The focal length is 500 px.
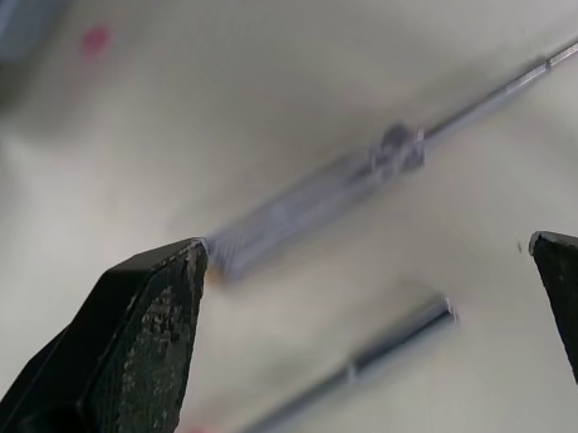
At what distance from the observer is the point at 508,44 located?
0.124 metres

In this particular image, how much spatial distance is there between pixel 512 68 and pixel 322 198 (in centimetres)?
6.1

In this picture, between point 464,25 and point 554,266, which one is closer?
point 554,266

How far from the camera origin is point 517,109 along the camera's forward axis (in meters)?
0.126

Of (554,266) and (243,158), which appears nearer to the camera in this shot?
(554,266)

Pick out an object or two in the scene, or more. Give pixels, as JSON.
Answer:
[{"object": "clear-handled screwdriver", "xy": [386, 155]}]

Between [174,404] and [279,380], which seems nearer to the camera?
[174,404]

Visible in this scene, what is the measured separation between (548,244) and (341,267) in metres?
0.058

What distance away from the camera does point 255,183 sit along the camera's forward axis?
0.458 ft

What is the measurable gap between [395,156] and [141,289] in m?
0.082

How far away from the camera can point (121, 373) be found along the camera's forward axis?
6.4cm

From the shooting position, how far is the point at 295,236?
0.139 m

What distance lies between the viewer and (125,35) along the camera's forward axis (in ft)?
0.449

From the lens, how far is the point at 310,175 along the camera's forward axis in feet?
0.448

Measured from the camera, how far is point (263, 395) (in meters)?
0.145

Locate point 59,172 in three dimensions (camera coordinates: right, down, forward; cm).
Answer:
(-6.6, -1.3, 14.7)

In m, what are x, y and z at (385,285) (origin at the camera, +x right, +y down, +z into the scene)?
(0.027, 0.019, 0.135)

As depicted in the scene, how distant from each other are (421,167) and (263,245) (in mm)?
49
